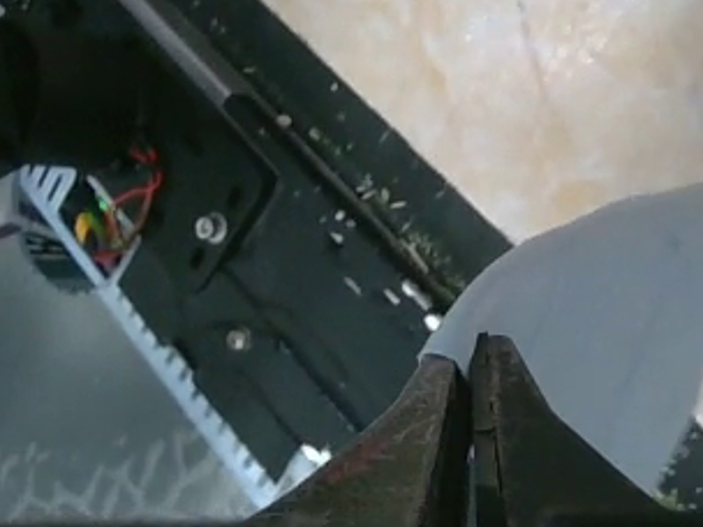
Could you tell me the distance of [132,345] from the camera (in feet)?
1.51

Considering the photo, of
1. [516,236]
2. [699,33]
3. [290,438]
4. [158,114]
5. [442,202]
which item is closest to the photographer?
[699,33]

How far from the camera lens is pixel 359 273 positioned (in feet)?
1.24

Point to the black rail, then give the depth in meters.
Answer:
(297, 209), 0.395 meters

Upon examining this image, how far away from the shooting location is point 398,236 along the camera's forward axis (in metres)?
0.38

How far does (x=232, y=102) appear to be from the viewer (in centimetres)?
41.6

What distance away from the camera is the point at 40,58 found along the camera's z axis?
39.1 centimetres

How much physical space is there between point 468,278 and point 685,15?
12.8 cm

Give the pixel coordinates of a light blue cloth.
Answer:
[630, 310]

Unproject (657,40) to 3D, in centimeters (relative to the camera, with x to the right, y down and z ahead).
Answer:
(10.4, -7.6, 29.4)

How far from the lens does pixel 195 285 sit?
425 millimetres

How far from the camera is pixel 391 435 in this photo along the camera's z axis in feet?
0.33

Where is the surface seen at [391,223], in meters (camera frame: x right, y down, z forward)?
(0.018, -0.017, 0.379)

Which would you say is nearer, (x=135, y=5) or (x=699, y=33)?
(x=699, y=33)

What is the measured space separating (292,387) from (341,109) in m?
0.12

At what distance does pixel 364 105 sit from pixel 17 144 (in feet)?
0.43

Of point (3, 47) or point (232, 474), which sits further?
point (232, 474)

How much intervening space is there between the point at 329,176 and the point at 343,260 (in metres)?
0.04

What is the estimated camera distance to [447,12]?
34.7cm
